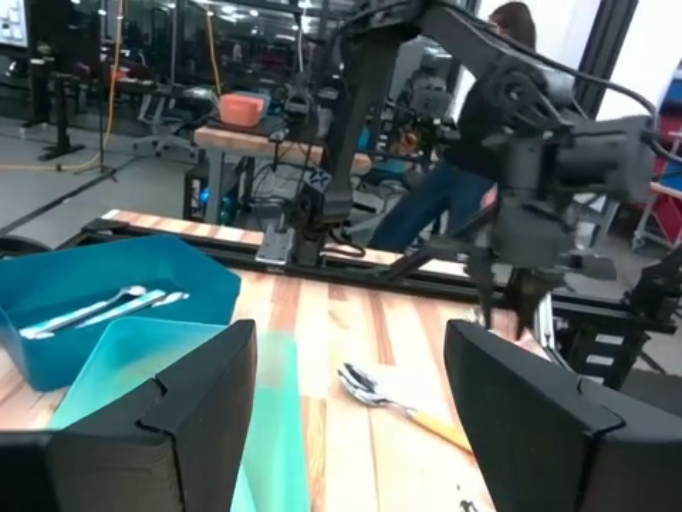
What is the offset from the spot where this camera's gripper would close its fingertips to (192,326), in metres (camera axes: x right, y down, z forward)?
(-0.152, 0.050, 0.342)

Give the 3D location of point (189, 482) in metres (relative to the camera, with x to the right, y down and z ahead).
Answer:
(-0.021, 0.032, 0.062)

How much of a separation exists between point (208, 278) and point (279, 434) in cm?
25.6

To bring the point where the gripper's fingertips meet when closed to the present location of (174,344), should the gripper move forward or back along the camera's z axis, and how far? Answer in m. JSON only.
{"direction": "forward", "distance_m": 0.345}

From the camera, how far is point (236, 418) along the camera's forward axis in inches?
3.37

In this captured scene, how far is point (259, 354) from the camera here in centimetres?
47.4

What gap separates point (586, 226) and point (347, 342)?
3728 mm

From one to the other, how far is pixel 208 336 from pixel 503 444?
413mm

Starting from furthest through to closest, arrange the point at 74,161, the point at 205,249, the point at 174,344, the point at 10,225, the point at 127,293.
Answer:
the point at 74,161
the point at 10,225
the point at 205,249
the point at 127,293
the point at 174,344

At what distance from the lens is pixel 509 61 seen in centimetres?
45.9

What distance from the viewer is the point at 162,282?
2.115 feet

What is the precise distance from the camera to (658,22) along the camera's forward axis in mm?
3532

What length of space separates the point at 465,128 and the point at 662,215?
416.6cm

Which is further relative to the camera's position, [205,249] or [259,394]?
[205,249]

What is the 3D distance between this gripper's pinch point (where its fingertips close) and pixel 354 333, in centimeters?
52.7

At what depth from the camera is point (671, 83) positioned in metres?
3.843

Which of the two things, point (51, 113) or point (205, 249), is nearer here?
point (205, 249)

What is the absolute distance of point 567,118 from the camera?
44.6 centimetres

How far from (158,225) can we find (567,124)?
0.674m

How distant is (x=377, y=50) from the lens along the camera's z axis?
62.2cm

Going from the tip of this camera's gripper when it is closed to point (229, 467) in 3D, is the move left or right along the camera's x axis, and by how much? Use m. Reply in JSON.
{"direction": "left", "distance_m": 0.023}

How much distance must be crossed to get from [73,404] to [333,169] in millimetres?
472

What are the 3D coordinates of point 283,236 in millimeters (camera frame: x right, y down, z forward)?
(-105, -35, 829)

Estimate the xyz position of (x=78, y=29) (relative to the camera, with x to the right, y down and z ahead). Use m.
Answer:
(-1.974, -1.708, 3.322)

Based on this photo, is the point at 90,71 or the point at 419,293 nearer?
the point at 419,293

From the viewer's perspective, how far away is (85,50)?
3.342m

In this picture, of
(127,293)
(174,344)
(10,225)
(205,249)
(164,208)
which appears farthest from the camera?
(164,208)
